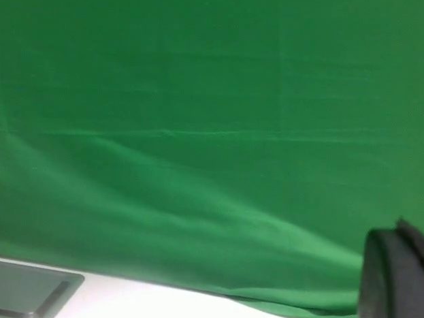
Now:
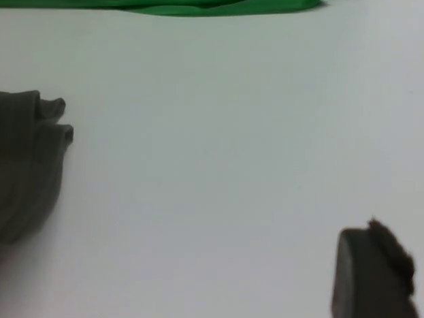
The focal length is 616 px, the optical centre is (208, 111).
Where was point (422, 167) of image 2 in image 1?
out of view
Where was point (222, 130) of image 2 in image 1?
out of view
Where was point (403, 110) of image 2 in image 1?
out of view
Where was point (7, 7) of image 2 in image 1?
[127, 279]
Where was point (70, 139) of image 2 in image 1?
out of view
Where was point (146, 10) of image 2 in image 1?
[256, 305]
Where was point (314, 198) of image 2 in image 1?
out of view
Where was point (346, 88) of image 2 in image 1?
out of view
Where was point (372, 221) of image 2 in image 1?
out of view
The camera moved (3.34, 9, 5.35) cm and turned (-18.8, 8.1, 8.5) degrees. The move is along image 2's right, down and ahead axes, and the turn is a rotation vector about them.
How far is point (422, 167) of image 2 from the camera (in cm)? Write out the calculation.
Same point in image 1: out of view, so can't triangulate
Depth ~ 42.4 cm
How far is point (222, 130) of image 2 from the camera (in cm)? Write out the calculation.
Same point in image 1: out of view, so can't triangulate
Depth ~ 46.7 cm
